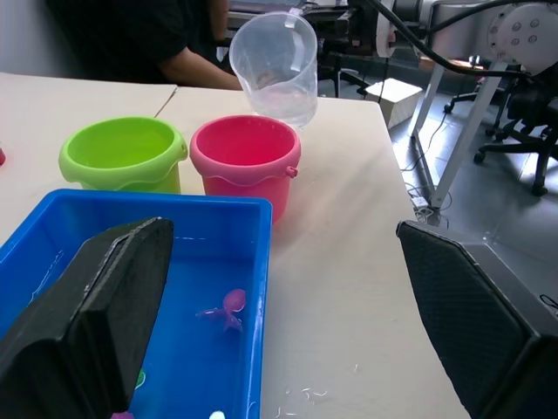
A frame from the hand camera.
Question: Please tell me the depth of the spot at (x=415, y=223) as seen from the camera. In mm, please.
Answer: 90mm

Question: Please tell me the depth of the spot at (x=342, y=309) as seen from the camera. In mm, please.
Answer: 303mm

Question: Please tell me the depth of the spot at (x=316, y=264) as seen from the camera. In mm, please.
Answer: 346mm

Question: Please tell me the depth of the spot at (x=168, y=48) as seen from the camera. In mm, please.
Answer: 890mm

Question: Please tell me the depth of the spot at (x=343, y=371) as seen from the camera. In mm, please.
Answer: 260mm

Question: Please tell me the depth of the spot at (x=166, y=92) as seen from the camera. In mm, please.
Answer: 698mm

